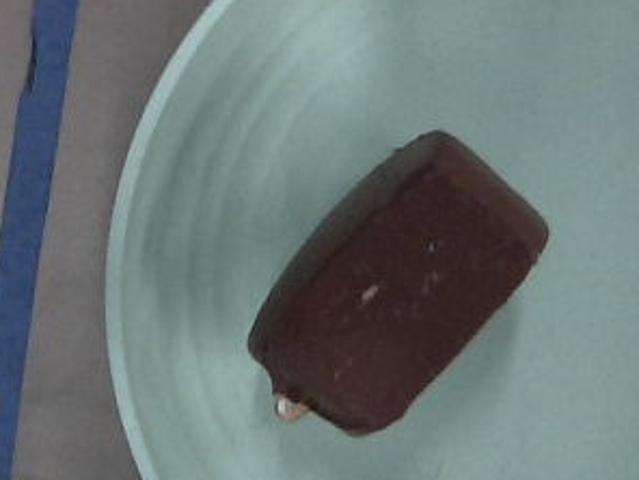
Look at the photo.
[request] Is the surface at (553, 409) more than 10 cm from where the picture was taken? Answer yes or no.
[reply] yes
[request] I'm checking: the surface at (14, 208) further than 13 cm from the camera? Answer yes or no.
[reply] yes
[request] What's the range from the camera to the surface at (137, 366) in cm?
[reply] Approximately 21.9 cm.
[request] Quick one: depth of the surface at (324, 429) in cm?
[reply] Close to 24.6 cm.
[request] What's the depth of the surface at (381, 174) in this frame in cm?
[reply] I'd say 21.2 cm.
